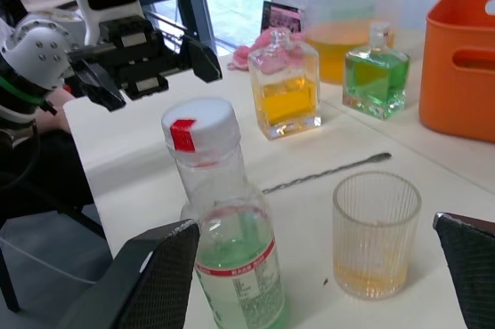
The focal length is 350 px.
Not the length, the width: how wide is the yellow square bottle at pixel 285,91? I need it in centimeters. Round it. ~10 centimeters
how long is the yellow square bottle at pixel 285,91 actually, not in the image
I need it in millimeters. ~147 millimeters
